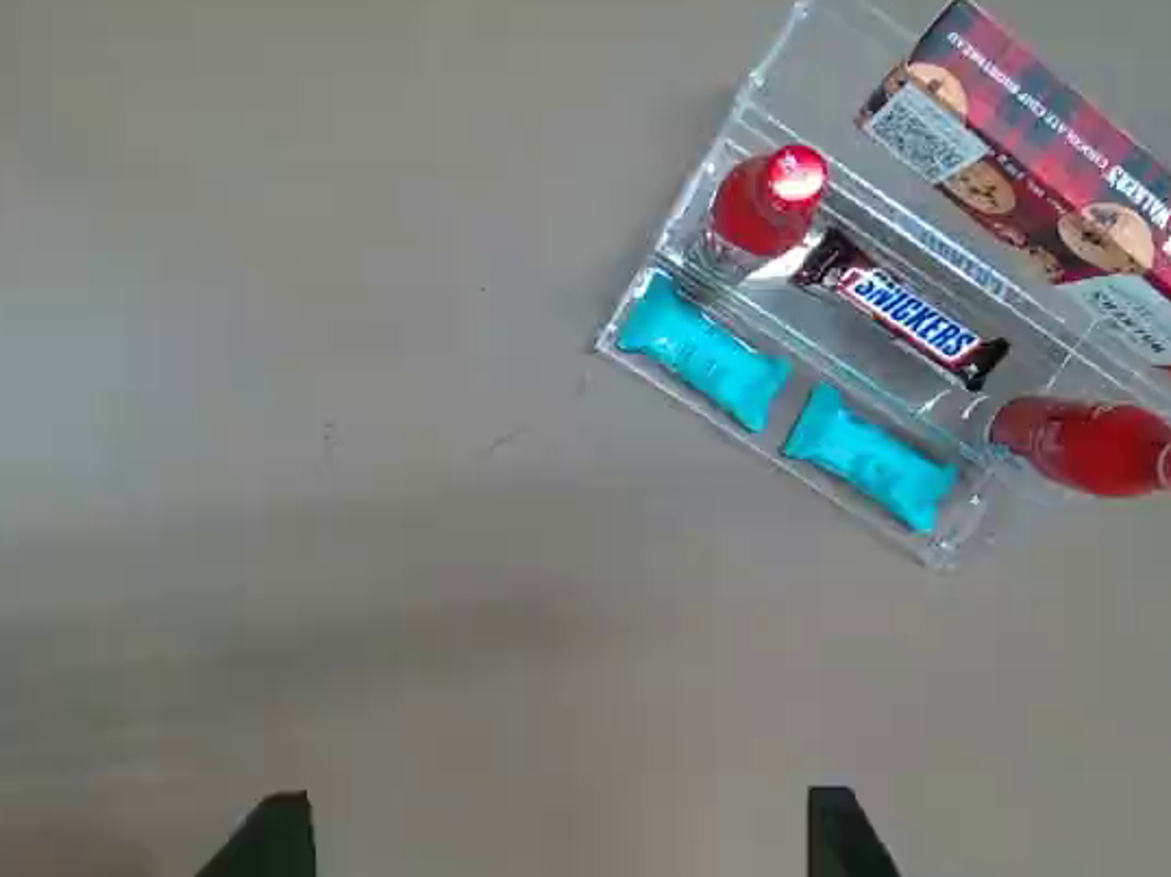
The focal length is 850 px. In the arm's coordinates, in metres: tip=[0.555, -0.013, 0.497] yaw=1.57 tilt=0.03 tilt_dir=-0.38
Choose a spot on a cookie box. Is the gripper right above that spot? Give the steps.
Cookie box: pixel (1102, 190)
Going straight down, the gripper lands at: (612, 476)
Gap right in the image ≈ 0.230 m
Gap up in the image ≈ 0.159 m
Image right, in the arm's axes = (cos(yaw), sin(yaw)) = (cos(1.57), sin(1.57)) = (0.001, 1.000)
Image up, in the arm's axes = (-sin(yaw), cos(yaw)) = (-1.000, 0.001)
Move = gap right × image right + gap up × image up = 0.230 × (0.001, 1.000) + 0.159 × (-1.000, 0.001) = (-0.159, 0.230) m
Target = tip + move = (0.555, -0.013) + (-0.159, 0.230) = (0.396, 0.217) m
Length of the move = √((-0.159)² + 0.230²) = 0.280 m
Lined up (within 0.02 m)? 0.280 ≥ 0.02, so no
